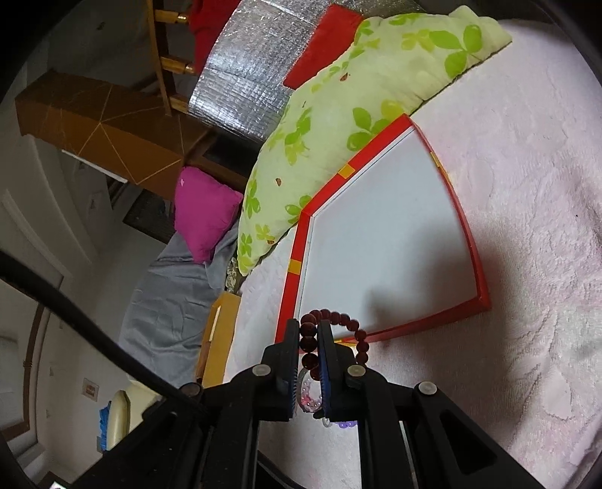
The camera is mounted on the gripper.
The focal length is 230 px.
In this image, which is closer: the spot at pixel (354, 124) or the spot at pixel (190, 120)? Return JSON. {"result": "spot at pixel (354, 124)"}
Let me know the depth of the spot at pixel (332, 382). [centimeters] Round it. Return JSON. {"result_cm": 7}
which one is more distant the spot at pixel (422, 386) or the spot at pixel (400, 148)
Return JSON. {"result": "spot at pixel (400, 148)"}
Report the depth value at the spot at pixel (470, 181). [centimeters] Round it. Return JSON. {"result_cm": 17}
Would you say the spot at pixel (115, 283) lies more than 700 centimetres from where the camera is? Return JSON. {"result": false}
